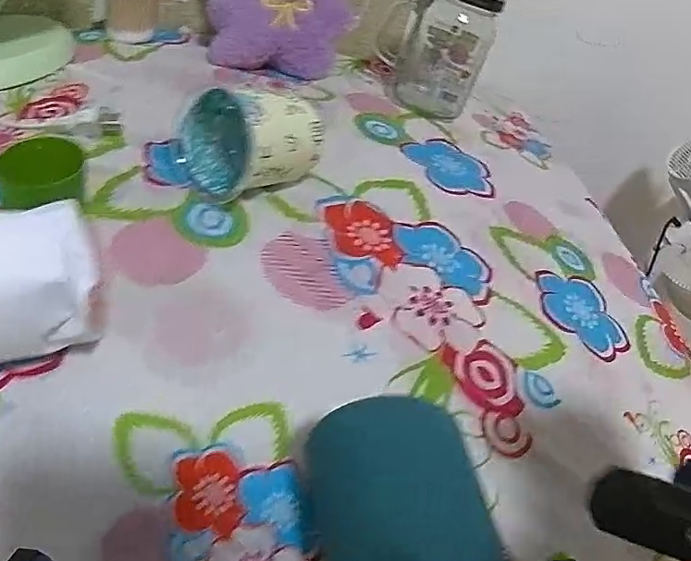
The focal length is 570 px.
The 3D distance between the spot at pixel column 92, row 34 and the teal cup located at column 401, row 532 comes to 575 mm.
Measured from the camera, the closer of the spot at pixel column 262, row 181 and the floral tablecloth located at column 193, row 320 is the floral tablecloth located at column 193, row 320.
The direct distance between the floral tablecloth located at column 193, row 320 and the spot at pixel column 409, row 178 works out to 233 mm.
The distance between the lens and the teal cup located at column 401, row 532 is 169 mm.
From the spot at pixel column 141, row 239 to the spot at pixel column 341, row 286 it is 117 mm.
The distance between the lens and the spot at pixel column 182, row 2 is 554 mm.
